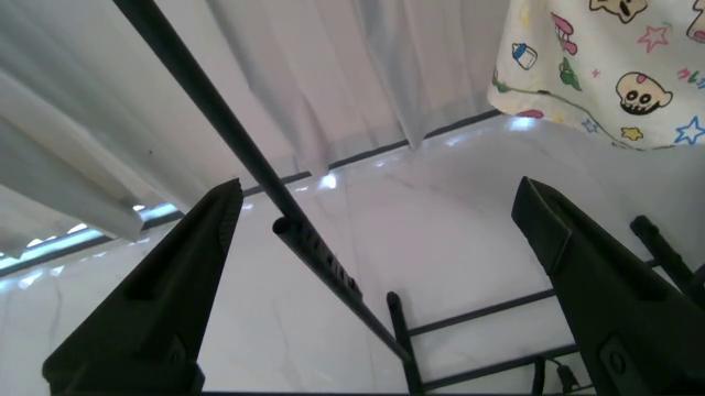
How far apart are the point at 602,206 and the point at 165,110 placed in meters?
1.381

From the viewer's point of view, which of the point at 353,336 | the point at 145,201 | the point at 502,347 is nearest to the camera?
the point at 502,347

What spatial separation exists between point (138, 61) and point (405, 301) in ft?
3.443

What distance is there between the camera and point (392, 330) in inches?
39.97

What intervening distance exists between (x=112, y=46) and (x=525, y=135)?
1.323 metres

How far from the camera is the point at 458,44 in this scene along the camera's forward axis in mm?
1159

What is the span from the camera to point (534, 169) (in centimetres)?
117.1

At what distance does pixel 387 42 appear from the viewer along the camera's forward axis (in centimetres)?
110.8

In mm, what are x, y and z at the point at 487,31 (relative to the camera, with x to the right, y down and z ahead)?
(439, -536, 1133)

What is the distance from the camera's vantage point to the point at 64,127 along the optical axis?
1.018 m

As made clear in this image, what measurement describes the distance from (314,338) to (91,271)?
1.147m

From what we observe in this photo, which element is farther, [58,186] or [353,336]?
[58,186]

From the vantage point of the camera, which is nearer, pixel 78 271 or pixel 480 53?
pixel 480 53

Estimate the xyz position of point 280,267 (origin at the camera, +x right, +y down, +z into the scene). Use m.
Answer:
(-0.249, 0.248, 1.276)

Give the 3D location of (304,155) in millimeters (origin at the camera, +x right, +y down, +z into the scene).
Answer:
(-175, -165, 1374)

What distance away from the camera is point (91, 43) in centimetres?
94.5

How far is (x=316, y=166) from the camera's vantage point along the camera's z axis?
140.3 centimetres

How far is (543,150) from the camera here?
1.206 meters

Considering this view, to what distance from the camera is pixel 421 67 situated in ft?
3.975

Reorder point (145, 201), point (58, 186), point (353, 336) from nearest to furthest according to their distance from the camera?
1. point (353, 336)
2. point (58, 186)
3. point (145, 201)

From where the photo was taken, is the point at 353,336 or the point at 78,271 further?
the point at 78,271

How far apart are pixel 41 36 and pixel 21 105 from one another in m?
0.305

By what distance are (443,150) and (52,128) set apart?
1.341 m
